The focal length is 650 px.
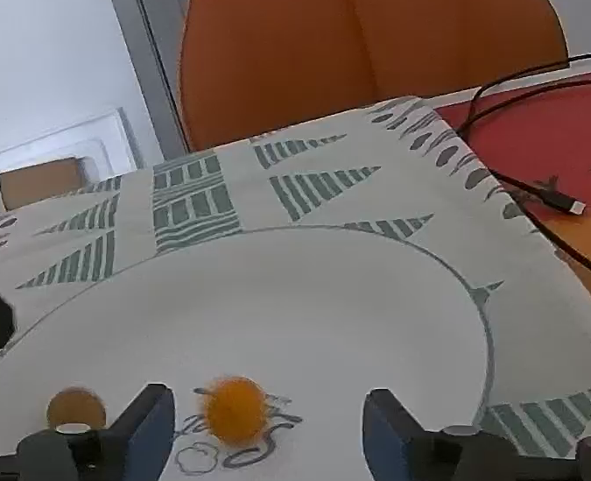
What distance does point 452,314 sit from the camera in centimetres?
23.7

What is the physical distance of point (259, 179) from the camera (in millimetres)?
475

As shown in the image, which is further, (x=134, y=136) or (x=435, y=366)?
(x=134, y=136)

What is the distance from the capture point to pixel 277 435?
244 mm

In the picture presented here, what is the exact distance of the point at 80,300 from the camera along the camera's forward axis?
11.98 inches

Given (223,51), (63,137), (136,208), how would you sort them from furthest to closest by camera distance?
1. (63,137)
2. (223,51)
3. (136,208)

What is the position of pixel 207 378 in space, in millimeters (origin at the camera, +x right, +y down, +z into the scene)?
(-38, 61, 284)

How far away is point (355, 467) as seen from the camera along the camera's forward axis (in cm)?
21.5

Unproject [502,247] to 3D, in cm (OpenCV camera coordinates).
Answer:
(10.1, 0.3, 30.8)

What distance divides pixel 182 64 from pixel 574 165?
1.602 ft

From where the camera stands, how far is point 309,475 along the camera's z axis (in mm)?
220

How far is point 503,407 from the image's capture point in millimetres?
226

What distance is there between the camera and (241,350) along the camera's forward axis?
290 millimetres

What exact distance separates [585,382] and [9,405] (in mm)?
232

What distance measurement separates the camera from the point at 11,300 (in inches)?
15.81

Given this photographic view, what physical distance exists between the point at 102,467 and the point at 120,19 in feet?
5.628

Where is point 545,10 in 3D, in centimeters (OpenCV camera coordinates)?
(31.0, -28.2, 73.1)

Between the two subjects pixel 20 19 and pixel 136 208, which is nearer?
pixel 136 208

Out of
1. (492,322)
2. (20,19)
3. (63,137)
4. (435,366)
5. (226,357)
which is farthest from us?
(63,137)

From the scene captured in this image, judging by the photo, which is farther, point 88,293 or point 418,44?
point 418,44

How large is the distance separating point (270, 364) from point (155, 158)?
160.4 cm

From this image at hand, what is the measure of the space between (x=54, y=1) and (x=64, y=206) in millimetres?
1288

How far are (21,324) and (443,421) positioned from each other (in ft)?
0.896
